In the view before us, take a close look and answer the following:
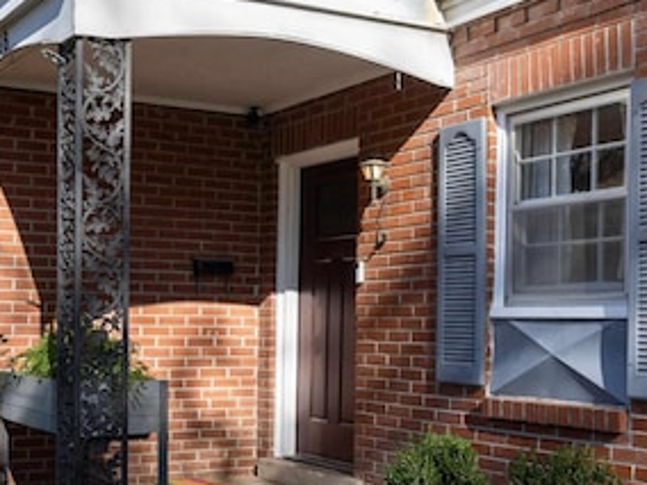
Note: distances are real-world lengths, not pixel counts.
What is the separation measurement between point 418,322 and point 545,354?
0.97 m

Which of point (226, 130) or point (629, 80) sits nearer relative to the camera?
point (629, 80)

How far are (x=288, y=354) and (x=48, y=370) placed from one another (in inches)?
92.1

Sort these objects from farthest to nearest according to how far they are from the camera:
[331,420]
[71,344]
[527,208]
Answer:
[331,420], [527,208], [71,344]

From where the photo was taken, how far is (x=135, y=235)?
22.4ft

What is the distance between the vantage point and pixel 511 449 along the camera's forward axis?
5052 mm

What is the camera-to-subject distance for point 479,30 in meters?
5.55

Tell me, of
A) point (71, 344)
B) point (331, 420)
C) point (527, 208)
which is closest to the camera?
point (71, 344)

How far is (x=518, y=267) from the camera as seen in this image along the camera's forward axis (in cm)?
528

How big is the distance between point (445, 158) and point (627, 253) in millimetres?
1343

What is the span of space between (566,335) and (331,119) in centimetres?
249

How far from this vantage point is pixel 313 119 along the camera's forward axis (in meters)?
6.83

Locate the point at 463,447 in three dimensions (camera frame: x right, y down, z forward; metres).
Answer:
(0.71, 1.05, 4.86)

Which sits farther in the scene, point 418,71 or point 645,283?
point 418,71

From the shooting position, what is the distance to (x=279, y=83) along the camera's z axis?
21.6 ft

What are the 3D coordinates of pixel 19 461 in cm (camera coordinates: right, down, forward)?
(-204, 147, 614)

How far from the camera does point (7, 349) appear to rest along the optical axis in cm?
618

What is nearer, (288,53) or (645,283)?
(645,283)

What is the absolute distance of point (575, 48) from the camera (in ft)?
16.2

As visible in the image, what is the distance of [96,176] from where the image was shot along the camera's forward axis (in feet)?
15.1

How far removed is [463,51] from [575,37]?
0.82 metres

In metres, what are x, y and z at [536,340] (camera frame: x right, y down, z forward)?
(1.09, 0.51, 5.00)

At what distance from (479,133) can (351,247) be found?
5.40ft
